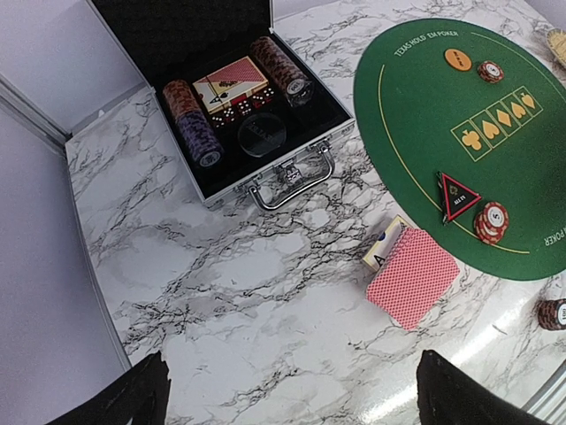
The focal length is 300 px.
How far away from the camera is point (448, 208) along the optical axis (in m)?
0.321

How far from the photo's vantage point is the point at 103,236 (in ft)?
1.166

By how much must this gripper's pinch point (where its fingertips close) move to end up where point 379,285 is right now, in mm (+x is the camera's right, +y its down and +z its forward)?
(90, 13, 189)

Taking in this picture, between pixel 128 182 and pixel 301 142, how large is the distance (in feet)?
0.800

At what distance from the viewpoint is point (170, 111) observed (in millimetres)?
362

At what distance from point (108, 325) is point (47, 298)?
3.52 inches

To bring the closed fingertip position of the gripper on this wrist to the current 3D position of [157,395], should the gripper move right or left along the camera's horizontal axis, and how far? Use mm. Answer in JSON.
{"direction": "left", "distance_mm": 45}

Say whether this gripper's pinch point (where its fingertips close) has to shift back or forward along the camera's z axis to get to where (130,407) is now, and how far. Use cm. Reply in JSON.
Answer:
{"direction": "back", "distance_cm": 2.7}

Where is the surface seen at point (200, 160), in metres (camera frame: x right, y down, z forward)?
(-0.104, -0.068, 0.337)

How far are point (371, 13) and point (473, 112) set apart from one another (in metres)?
0.260

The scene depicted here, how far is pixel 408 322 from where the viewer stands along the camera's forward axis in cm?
26.9

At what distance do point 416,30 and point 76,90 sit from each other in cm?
58.8

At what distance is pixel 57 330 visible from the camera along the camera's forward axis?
26.2 centimetres

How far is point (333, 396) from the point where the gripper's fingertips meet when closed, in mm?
244

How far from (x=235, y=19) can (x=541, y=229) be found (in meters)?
0.510

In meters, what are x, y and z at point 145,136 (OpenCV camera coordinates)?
(-0.210, -0.120, 0.393)

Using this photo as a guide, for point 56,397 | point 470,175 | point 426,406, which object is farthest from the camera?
point 470,175

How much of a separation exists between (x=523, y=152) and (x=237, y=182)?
41.4 centimetres

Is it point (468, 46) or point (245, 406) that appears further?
point (468, 46)

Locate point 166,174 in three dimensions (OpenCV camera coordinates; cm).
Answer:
(-16.2, -5.8, 37.3)

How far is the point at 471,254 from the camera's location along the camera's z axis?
314 mm

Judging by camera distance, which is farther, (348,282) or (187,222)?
(187,222)

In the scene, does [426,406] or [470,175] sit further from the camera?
[470,175]

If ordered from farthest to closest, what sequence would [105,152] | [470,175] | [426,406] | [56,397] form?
[105,152] > [470,175] > [56,397] > [426,406]

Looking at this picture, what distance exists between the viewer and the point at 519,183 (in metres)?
0.333

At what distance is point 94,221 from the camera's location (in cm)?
36.3

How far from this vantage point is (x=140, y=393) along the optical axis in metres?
0.072
